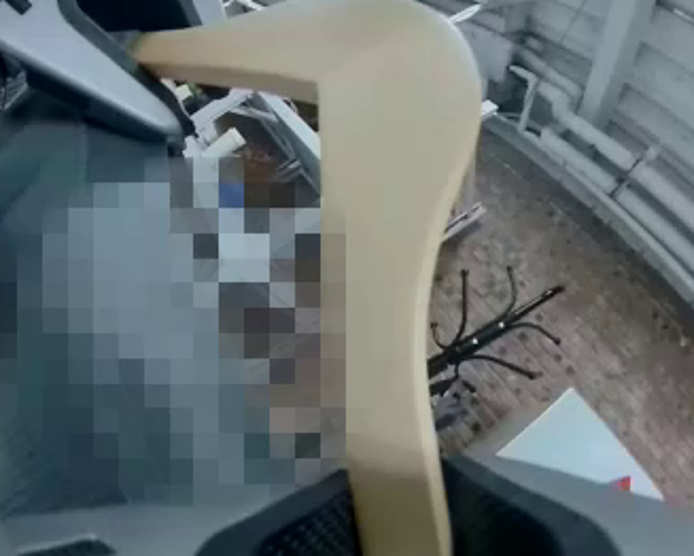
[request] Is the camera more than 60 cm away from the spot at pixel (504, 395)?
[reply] Yes.
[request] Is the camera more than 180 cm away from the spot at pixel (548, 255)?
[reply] No.
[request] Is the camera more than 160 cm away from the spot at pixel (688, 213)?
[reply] No.
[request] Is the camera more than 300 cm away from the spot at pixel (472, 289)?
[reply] No.
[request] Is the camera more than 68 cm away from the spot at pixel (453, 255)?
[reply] Yes.
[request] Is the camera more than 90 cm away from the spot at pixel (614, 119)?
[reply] Yes.
